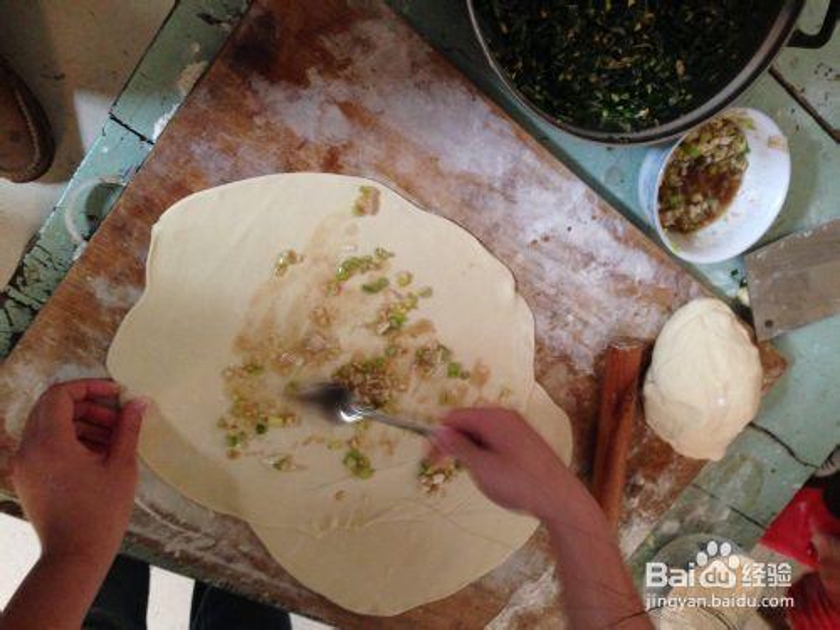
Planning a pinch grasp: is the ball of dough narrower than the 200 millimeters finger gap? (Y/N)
Y
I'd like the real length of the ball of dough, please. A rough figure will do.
139 millimeters
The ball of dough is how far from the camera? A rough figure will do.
789 millimeters
